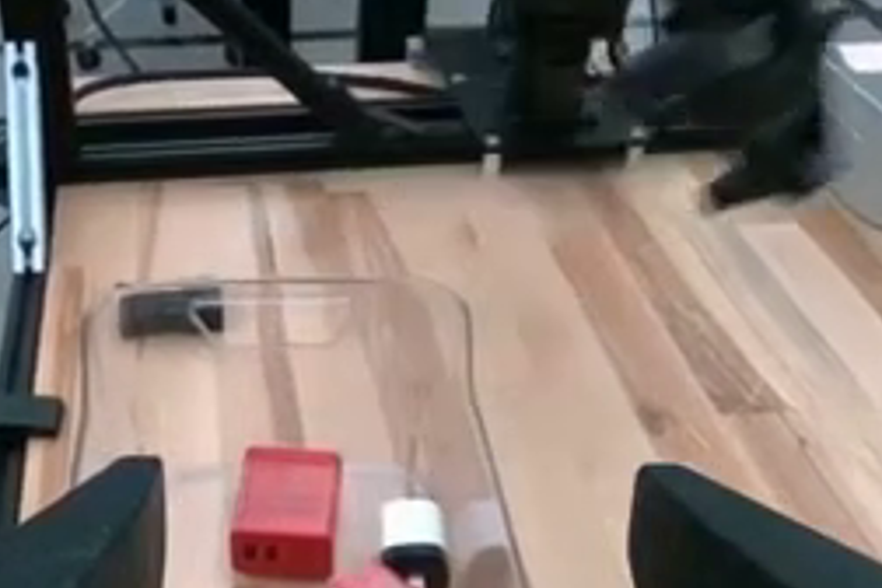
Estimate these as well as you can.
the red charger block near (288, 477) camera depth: 20.7 in.
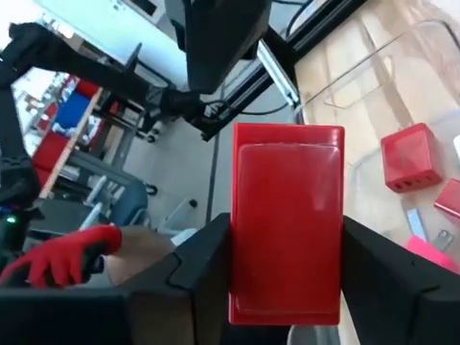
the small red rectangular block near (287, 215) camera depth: 3.7 in.
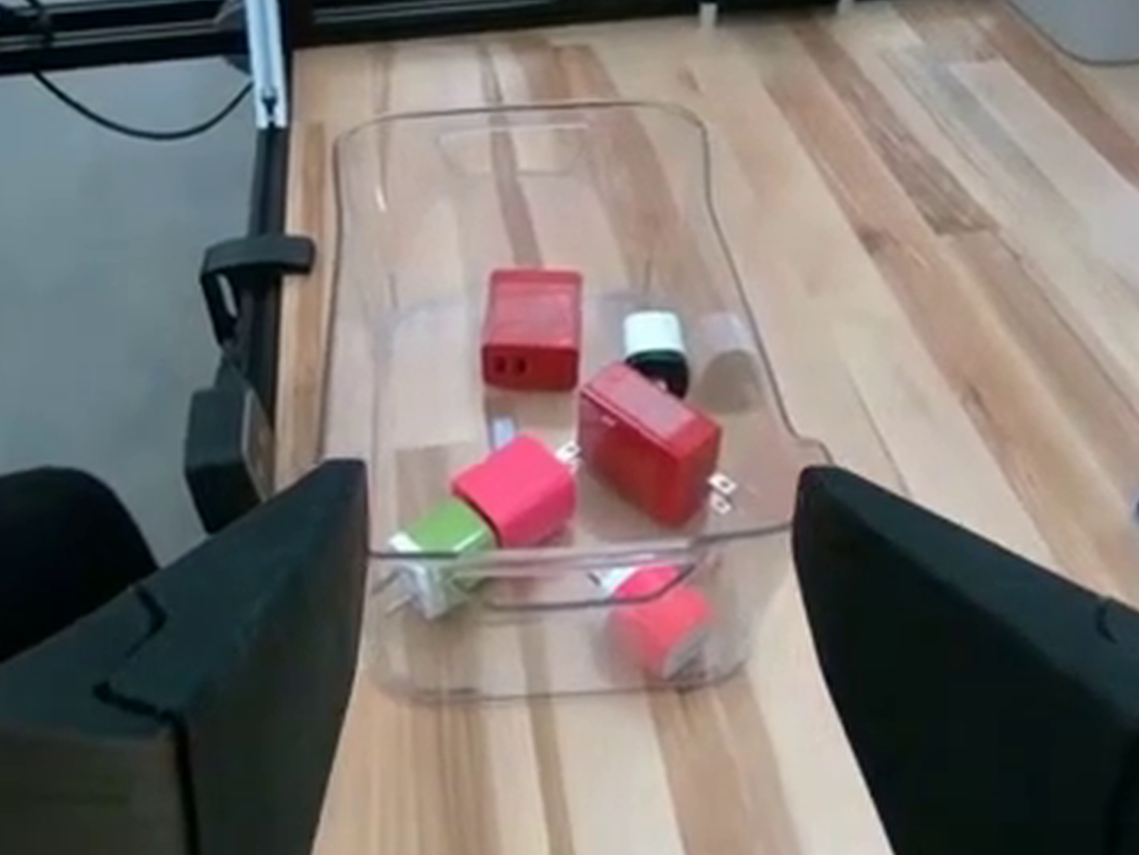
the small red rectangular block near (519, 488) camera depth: 16.1 in.
